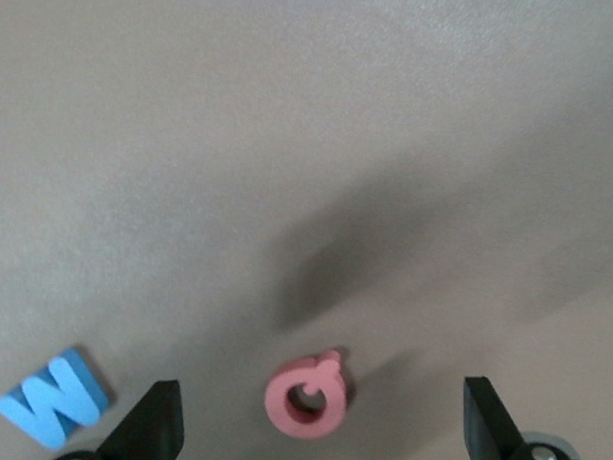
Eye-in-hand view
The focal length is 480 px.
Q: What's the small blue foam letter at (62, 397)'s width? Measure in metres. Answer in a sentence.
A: The span of the small blue foam letter at (62, 397) from edge to edge is 0.036 m.
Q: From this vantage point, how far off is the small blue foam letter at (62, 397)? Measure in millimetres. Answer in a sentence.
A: The distance from the camera to the small blue foam letter at (62, 397) is 194 mm.
